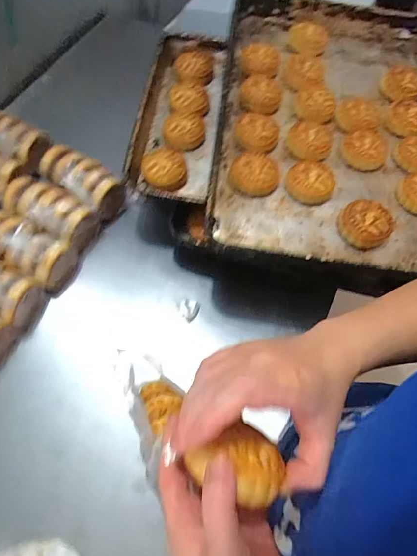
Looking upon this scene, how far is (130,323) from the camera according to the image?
0.657 m

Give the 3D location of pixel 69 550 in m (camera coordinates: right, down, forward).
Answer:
(-0.179, 0.352, 0.480)

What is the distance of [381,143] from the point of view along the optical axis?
2.079 ft

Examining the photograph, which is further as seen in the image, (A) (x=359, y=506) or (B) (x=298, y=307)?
(B) (x=298, y=307)

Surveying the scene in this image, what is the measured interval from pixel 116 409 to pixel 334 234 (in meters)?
0.432

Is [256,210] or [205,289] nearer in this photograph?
[256,210]

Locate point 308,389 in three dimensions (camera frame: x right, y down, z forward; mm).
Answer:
(70, 78, 263)

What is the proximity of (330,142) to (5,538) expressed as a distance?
753 mm

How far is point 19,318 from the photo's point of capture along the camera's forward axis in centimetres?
56.1

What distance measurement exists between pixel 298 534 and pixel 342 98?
26.38 inches

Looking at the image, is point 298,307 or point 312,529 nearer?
point 312,529

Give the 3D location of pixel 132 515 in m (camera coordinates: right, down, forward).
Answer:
(-0.105, 0.328, 0.514)

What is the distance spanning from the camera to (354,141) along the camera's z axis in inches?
25.04

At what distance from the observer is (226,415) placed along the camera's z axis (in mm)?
229

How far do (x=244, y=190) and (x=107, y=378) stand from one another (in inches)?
14.68

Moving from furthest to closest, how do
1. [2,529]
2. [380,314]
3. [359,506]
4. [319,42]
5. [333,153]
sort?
[319,42]
[333,153]
[2,529]
[380,314]
[359,506]

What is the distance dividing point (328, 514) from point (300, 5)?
34.49 inches

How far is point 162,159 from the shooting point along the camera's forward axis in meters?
0.637

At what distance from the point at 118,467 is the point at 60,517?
3.72 inches

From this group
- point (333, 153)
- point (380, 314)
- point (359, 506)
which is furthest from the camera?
point (333, 153)

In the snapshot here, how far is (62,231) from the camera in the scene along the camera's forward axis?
60.7cm

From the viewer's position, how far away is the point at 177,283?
674mm

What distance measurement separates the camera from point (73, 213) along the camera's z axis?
61.2 centimetres
